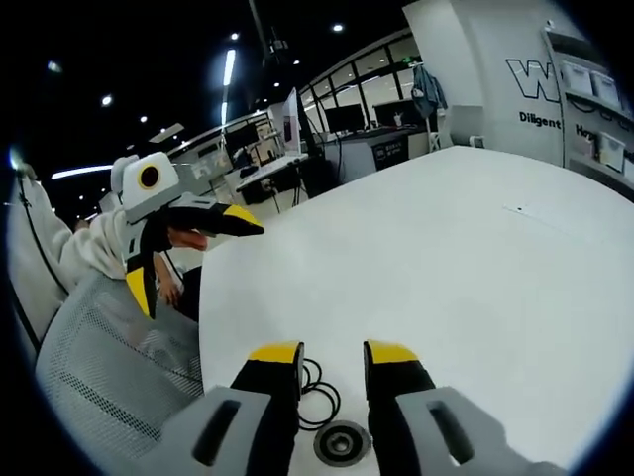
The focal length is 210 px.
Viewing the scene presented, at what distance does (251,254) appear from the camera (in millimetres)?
416

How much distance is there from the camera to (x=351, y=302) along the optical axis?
9.46 inches

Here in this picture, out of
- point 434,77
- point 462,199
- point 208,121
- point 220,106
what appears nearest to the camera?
point 462,199

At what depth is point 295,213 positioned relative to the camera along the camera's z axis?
54.0 centimetres

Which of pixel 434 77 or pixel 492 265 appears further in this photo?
pixel 434 77

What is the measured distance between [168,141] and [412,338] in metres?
6.377

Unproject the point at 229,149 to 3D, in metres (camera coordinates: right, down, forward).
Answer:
(-1.798, -1.728, 3.251)

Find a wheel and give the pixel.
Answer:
(342,444)

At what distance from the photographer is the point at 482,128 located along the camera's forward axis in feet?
4.660

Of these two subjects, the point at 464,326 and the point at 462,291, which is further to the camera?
the point at 462,291

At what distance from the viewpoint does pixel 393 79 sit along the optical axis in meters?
2.723

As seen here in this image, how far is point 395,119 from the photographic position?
215.6cm

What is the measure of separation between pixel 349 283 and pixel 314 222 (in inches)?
8.57

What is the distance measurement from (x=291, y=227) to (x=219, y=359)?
1.063 ft

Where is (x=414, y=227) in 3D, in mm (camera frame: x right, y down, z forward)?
(148, -28, 336)

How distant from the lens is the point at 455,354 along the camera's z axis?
0.476ft

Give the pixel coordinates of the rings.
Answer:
[315, 398]

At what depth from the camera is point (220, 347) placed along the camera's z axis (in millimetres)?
224

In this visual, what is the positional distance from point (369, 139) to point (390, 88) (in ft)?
7.008
